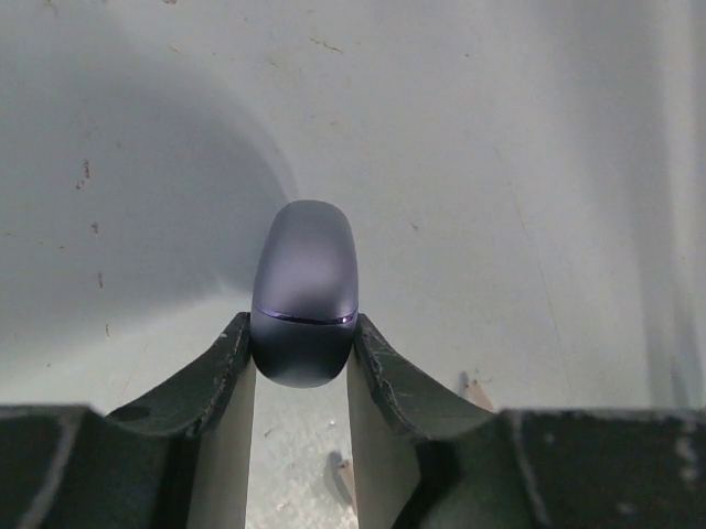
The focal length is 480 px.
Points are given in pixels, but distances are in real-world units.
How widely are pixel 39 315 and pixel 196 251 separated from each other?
0.048 meters

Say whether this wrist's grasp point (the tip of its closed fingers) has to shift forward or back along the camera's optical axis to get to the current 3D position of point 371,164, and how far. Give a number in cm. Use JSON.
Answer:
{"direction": "forward", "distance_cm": 4.1}

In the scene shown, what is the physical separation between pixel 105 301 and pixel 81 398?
0.029 m

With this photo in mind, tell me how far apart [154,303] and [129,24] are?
0.081 meters

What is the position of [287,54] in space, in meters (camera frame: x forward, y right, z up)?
(0.160, -0.023, 0.072)

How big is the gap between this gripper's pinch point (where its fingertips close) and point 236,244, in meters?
0.037

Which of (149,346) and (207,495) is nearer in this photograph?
(207,495)

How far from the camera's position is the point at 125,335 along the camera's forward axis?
13.7 centimetres

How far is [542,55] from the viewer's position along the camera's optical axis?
9.98 inches

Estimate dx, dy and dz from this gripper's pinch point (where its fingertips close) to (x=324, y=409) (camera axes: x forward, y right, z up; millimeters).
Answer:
(41, 3, -39)

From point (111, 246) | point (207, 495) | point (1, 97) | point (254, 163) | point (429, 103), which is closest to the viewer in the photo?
point (207, 495)

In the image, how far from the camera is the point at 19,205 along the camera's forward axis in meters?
0.116

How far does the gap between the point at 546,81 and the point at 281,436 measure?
0.727 ft

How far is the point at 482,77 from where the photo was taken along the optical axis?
0.226 metres

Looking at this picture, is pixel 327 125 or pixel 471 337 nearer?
pixel 327 125

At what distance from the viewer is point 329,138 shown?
0.576 feet

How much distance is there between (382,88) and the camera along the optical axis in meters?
0.188

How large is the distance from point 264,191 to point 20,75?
76mm

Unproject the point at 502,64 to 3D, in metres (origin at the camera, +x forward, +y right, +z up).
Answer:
(0.234, 0.071, 0.096)

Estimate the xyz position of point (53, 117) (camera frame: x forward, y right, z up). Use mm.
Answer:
(119, -80, 39)

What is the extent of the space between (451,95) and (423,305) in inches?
3.72

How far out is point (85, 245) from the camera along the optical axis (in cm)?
12.7

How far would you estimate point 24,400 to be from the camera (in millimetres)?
122

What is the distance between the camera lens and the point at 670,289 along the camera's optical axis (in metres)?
0.402

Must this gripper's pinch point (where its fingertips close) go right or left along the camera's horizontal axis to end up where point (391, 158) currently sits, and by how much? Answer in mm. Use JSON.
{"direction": "right", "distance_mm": 30}

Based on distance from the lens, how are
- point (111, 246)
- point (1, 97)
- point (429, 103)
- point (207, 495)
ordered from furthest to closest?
point (429, 103) → point (111, 246) → point (1, 97) → point (207, 495)
